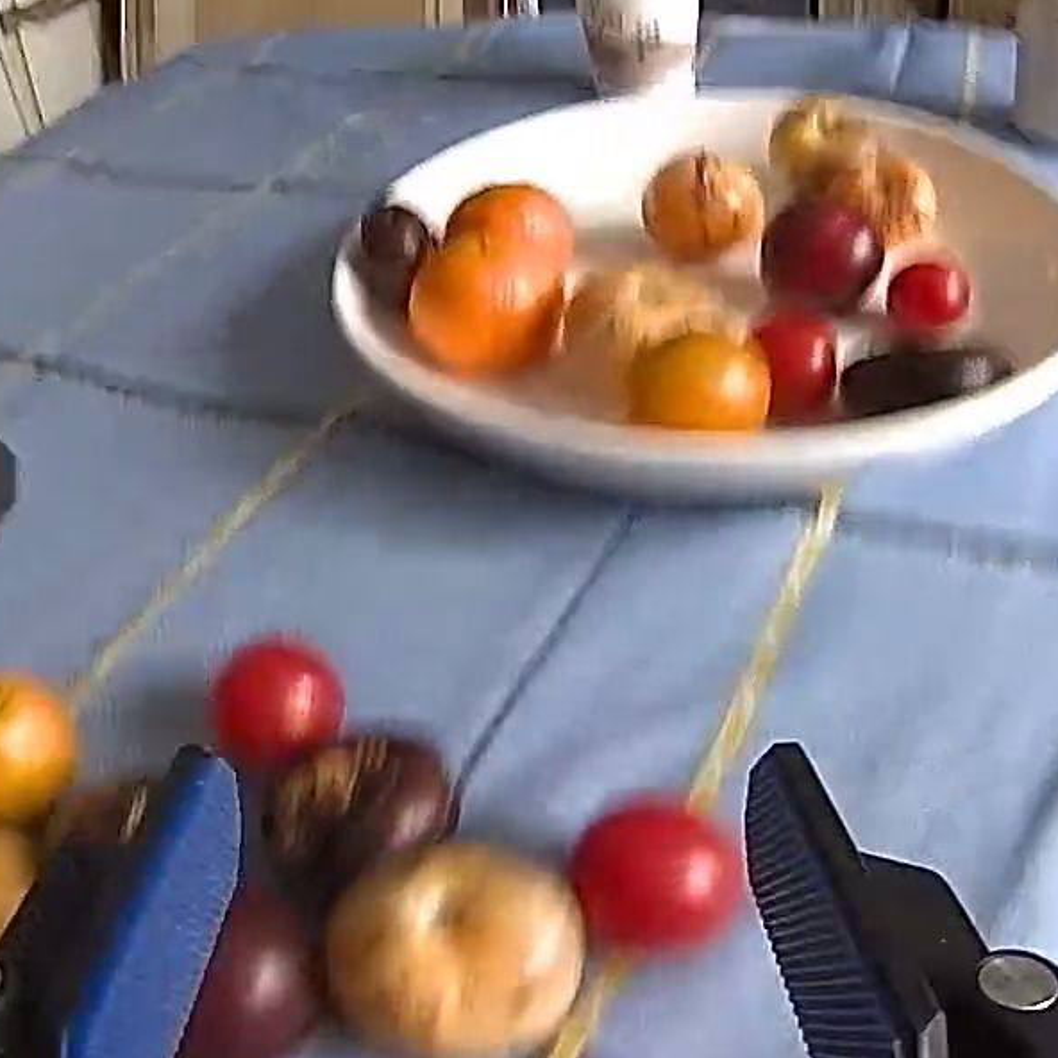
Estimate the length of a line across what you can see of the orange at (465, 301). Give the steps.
Physical span ≈ 4.5 cm
Opposite edges: (417, 277), (551, 344)
Apparent span = sqrt((551 - 417)^2 + (344 - 277)^2) = 150 px
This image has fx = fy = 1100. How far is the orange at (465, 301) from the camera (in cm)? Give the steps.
Depth = focal length * physical span / apparent span = 1100 * 4.5 / 150 = 33.0 cm
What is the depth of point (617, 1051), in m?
0.18
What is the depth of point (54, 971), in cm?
7.8
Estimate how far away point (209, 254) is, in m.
0.47
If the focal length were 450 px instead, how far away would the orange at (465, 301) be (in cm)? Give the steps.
Depth = focal length * physical span / apparent span = 450 * 4.5 / 150 = 13.5 cm
